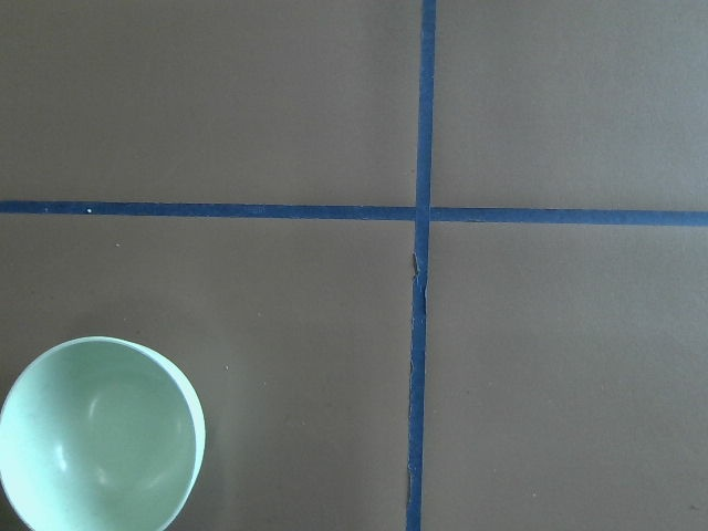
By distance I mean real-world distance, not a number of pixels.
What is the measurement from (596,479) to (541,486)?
37 millimetres

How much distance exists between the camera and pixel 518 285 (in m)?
0.360

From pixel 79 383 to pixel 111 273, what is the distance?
0.269 feet

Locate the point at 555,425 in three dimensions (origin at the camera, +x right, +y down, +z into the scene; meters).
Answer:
(0.138, 0.111, 0.353)

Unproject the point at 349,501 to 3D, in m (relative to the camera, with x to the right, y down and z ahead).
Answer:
(-0.005, 0.169, 0.362)

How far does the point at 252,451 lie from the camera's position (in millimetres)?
371

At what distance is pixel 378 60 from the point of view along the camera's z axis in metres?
0.377

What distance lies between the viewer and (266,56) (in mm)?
385

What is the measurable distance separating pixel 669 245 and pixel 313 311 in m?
0.253

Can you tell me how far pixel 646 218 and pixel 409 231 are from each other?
0.164m

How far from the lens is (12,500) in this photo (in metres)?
0.322

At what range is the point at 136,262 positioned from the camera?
386mm

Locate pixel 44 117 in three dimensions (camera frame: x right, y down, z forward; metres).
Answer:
(-0.243, -0.114, 0.399)

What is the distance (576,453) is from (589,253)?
0.137m

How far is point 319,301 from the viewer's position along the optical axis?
1.220ft

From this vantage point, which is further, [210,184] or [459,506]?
[210,184]

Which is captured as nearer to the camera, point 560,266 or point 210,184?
point 560,266

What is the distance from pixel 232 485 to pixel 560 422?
0.237 meters

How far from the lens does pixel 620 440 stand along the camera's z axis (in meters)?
0.348

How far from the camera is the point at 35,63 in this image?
0.402 m
